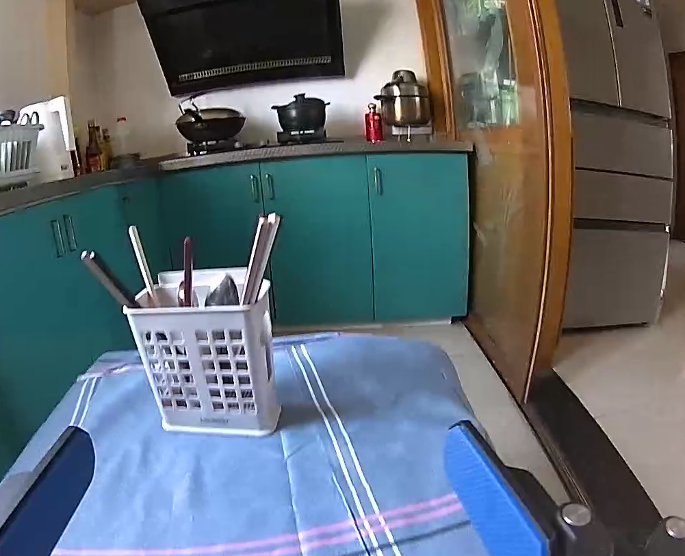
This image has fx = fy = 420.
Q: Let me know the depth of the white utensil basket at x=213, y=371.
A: Depth: 0.40 m.
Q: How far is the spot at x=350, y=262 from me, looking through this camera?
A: That's 1.72 m.
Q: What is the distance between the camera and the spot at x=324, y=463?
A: The depth is 0.39 m.
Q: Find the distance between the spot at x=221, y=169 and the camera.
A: Somewhere near 1.58 m.
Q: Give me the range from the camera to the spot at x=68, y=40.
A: Roughly 1.42 m.
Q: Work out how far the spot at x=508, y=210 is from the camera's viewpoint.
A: The camera is 1.34 m from the spot at x=508, y=210.
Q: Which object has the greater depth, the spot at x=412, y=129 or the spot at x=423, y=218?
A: It's the spot at x=412, y=129.
